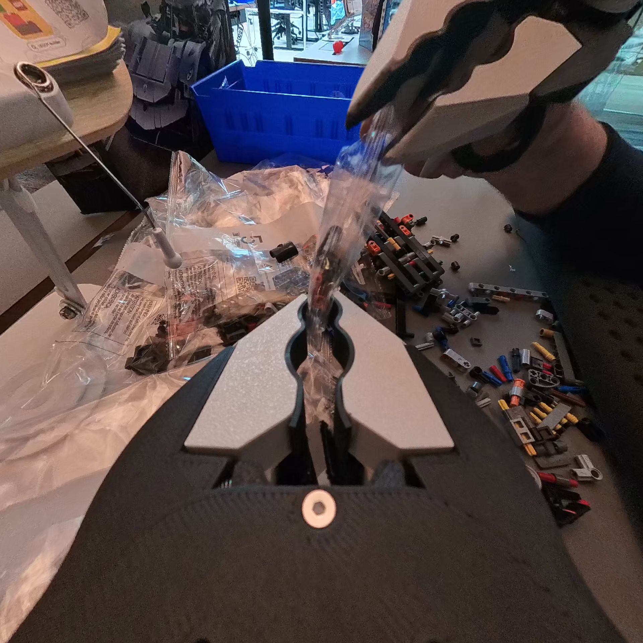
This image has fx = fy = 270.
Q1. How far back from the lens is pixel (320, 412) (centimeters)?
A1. About 20.4 centimeters.

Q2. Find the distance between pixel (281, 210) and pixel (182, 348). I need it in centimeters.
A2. About 18.2 centimeters.

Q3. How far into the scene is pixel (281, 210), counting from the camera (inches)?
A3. About 11.7 inches.

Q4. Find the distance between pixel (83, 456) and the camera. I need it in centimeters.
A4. About 18.2 centimeters.

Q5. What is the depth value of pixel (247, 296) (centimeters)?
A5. About 22.2 centimeters.

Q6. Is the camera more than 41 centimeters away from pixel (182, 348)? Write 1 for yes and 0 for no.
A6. 0

